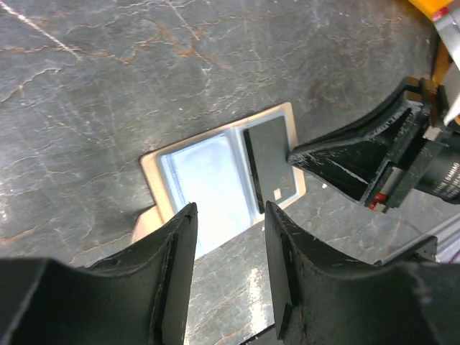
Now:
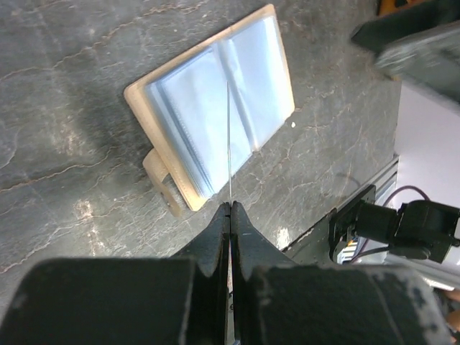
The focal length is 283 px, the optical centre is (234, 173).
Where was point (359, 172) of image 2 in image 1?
[413, 222]
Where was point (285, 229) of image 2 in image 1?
hidden
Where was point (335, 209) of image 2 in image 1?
[379, 261]
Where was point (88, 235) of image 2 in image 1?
hidden
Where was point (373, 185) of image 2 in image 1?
[434, 236]
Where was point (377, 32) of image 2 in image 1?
moved
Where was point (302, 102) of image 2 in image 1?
hidden
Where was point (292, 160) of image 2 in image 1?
[323, 218]
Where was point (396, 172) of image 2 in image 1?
out of view
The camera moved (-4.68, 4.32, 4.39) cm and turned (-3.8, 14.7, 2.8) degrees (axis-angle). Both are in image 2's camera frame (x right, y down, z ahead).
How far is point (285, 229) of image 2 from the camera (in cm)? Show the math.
Match in image 1: hidden, so can't triangulate
Depth: about 34.0 cm
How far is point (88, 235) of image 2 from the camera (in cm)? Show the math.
Match in image 1: hidden, so can't triangulate
Depth: about 16.5 cm
